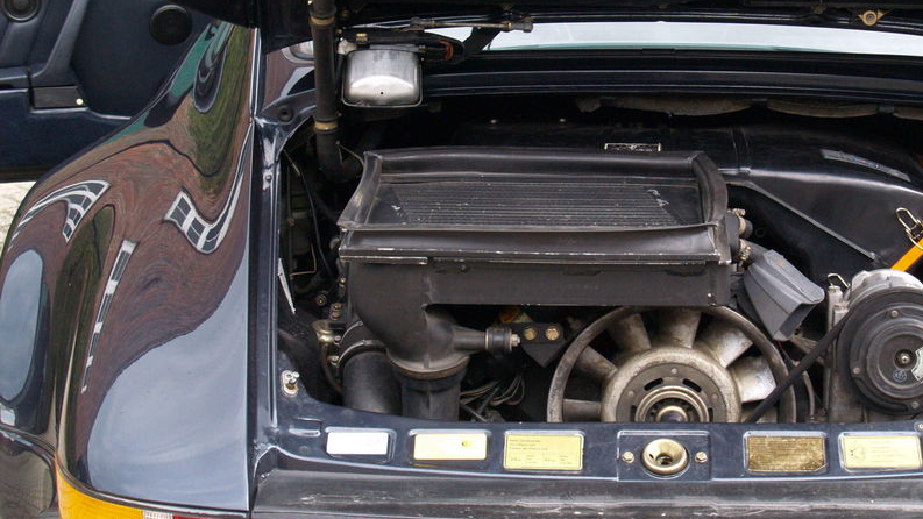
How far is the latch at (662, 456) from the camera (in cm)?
249.4
